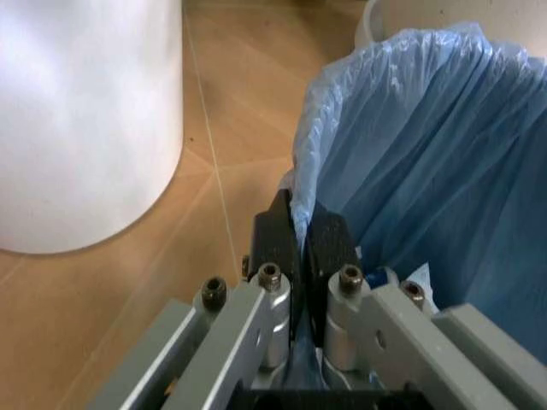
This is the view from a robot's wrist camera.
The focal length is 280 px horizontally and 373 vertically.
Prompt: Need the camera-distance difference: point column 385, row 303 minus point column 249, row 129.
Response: approx. -48.8 cm

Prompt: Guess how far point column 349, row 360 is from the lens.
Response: approx. 9.1 cm

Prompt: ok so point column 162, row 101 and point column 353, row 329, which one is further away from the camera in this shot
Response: point column 162, row 101

